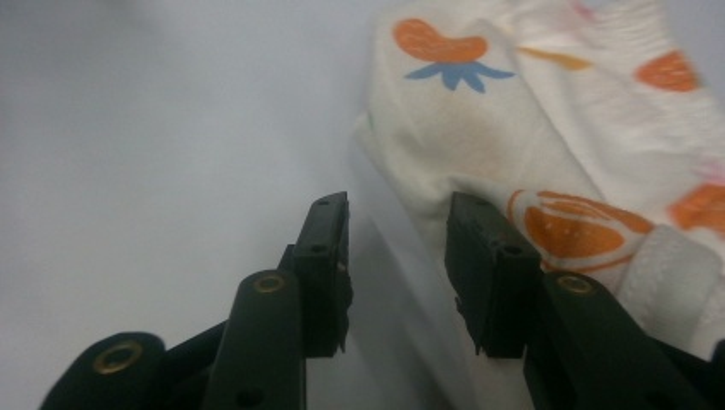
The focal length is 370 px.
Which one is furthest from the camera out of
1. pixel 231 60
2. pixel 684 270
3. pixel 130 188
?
pixel 231 60

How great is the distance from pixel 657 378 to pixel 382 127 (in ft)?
0.229

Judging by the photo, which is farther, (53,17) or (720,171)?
(53,17)

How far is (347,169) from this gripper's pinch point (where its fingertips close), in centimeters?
2.4

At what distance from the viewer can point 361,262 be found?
0.110m

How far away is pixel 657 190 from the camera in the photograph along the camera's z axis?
11.8 centimetres

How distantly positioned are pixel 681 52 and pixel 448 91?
13.2 centimetres

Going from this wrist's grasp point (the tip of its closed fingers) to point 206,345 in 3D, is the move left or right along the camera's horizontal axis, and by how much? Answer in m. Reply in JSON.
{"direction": "left", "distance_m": 0.035}

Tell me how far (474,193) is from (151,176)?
0.327ft

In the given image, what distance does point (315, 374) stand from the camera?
0.322 ft

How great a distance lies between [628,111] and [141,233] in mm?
171

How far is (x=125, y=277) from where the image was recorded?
0.106m

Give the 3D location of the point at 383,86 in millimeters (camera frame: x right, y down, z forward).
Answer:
(5, -29, 92)

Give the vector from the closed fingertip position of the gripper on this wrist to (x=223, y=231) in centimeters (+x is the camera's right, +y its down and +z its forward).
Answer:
(-5.1, 0.2, 0.0)

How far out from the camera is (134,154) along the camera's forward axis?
4.80 inches

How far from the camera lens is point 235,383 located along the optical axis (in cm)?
4.7

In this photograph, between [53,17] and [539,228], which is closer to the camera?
[539,228]

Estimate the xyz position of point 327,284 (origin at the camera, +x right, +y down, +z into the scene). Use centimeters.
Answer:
(-0.6, 1.5, 6.8)

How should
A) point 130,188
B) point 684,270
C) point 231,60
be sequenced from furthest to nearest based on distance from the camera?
1. point 231,60
2. point 130,188
3. point 684,270

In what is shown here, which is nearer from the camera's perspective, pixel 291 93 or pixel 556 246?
pixel 556 246

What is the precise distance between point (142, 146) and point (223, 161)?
28 millimetres

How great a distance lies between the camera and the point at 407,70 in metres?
0.092

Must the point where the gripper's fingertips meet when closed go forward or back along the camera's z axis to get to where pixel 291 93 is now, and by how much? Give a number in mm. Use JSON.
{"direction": "forward", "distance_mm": 22}

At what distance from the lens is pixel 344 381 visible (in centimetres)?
9.8

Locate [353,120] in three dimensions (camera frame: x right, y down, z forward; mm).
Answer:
(-3, -29, 130)

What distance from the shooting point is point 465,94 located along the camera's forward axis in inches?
3.39
